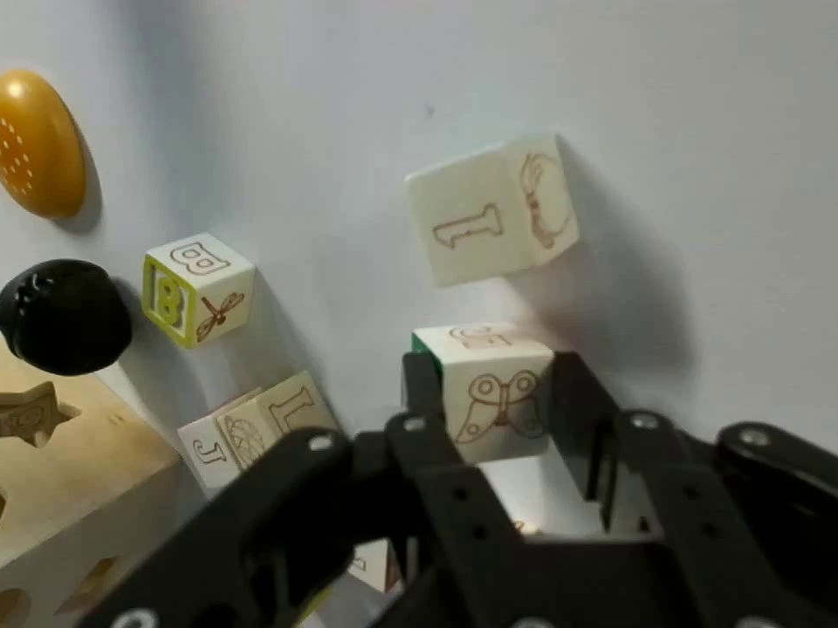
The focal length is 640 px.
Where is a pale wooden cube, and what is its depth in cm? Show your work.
Position in the image: (489, 199)
Endpoints: (420, 234), (567, 190)
Apparent size = sqrt((567 - 420)^2 + (234 - 190)^2) = 153 px
True size ≈ 4.0 cm
Depth = focal length * true size / apparent size = 640 * 4.0 / 153 = 16.7 cm
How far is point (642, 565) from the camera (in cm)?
9.1
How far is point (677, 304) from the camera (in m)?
0.165
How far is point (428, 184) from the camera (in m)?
0.161
